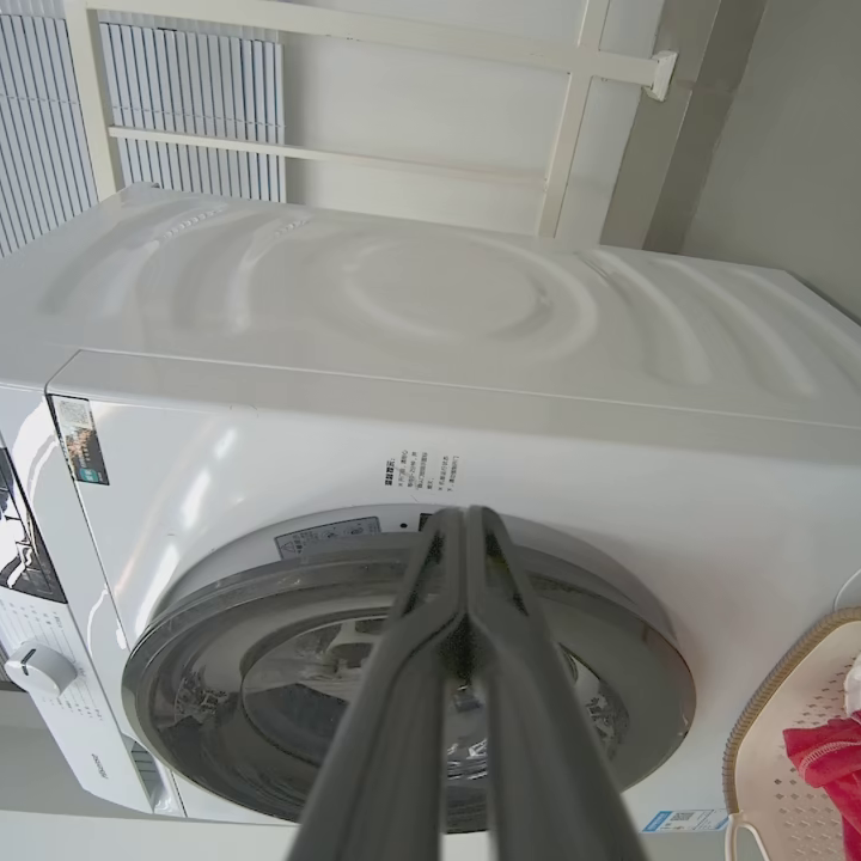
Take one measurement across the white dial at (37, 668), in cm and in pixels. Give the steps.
Physical span ≈ 5.7 cm
Edges: (12, 653), (67, 687)
Span in the image = sqrt((67 - 12)^2 + (687 - 653)^2) = 65 px
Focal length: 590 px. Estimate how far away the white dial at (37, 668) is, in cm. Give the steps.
Distance = focal length * physical span / span in the image = 590 * 5.7 / 65 = 51.7 cm
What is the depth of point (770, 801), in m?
0.55
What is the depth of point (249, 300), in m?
0.48
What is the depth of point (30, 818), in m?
1.76
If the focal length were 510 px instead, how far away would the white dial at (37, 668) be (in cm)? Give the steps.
Distance = focal length * physical span / span in the image = 510 * 5.7 / 65 = 44.7 cm
